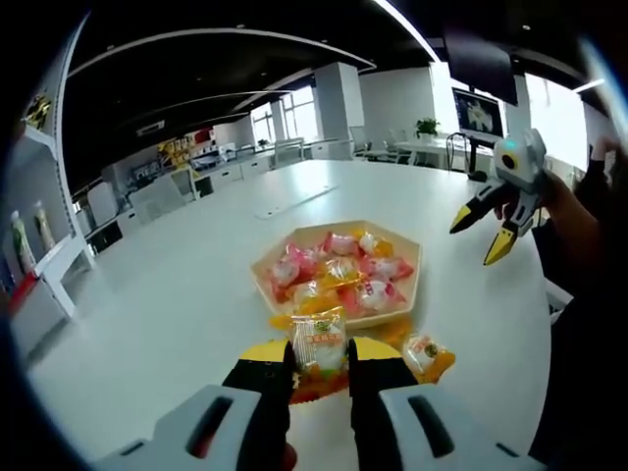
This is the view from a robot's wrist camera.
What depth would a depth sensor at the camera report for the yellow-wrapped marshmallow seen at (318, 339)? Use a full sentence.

The yellow-wrapped marshmallow seen at (318, 339) lies at roughly 10 centimetres from the camera.

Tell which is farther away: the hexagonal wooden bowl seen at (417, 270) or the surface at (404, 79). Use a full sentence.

Comparing how far the hexagonal wooden bowl seen at (417, 270) and the surface at (404, 79) are from the camera, the farther is the surface at (404, 79).

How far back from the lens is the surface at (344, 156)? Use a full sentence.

The image puts the surface at (344, 156) at a depth of 339 centimetres.

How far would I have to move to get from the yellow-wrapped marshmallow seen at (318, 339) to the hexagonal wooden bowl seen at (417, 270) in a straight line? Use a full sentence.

The distance separating the yellow-wrapped marshmallow seen at (318, 339) and the hexagonal wooden bowl seen at (417, 270) is roughly 14 centimetres.

